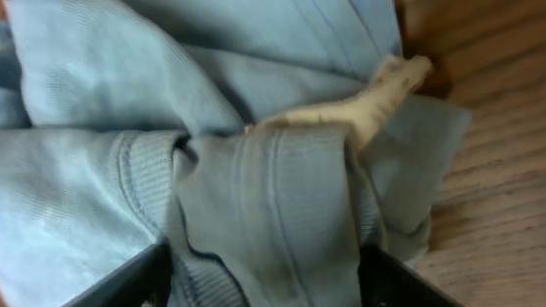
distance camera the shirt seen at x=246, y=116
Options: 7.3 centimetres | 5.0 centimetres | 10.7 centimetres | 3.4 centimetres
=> 10.7 centimetres
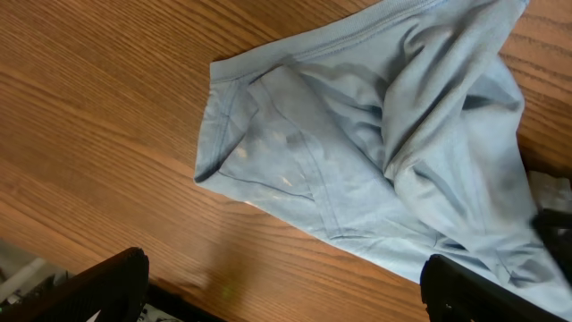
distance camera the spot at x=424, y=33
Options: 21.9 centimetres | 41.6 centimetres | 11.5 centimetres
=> 21.9 centimetres
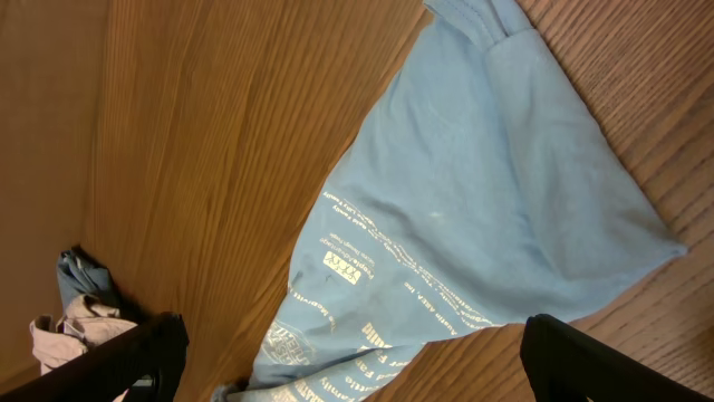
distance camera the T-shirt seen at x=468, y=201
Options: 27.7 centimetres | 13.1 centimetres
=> 27.7 centimetres
